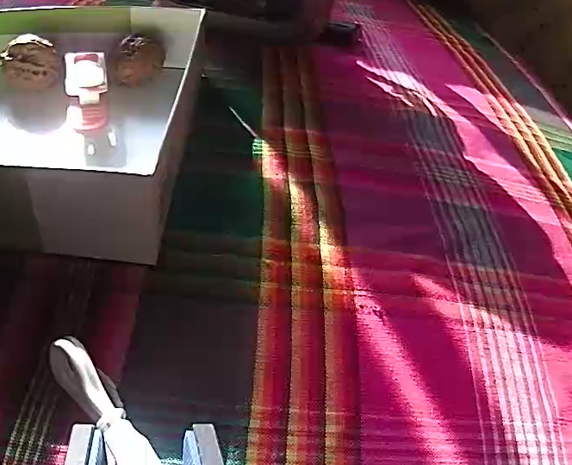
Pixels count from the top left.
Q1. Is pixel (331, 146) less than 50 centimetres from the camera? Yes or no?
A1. Yes

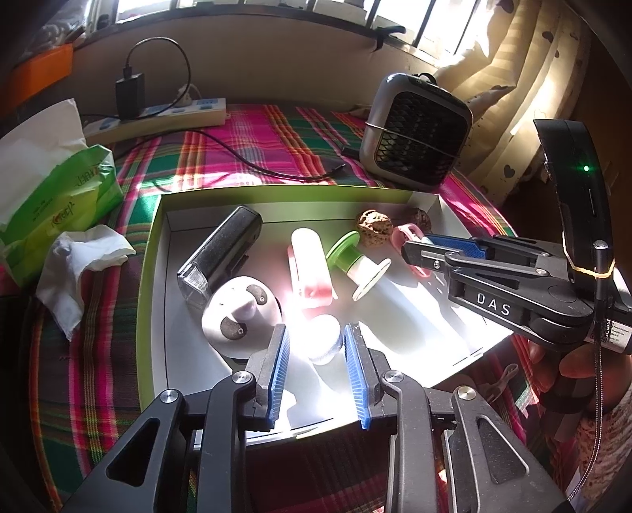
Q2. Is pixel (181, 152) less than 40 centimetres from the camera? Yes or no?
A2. Yes

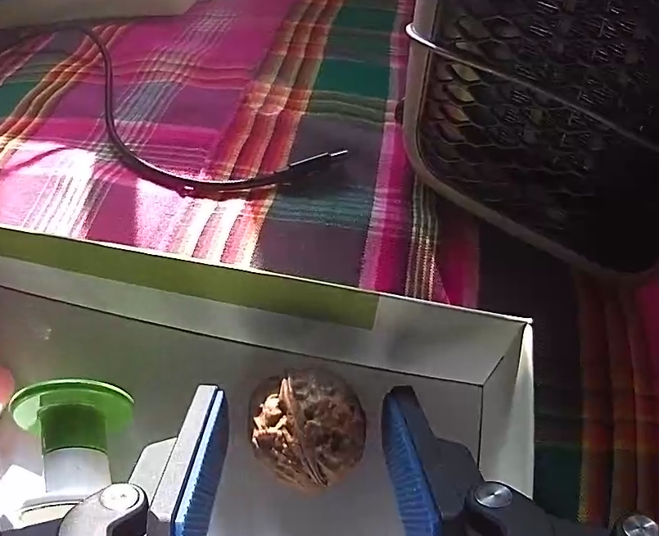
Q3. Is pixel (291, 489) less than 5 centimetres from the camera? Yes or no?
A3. No

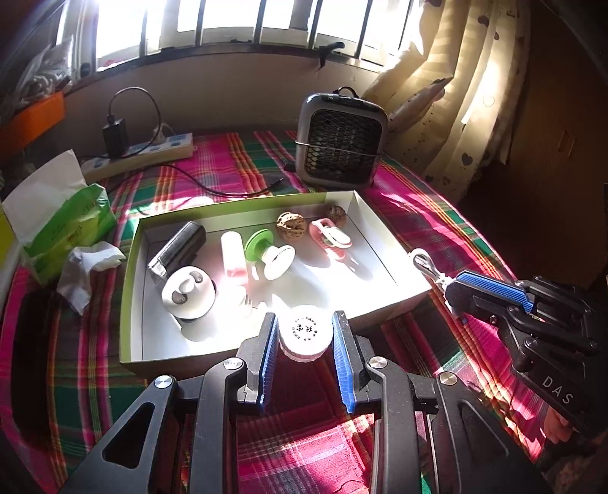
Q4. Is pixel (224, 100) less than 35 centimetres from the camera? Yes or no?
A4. No

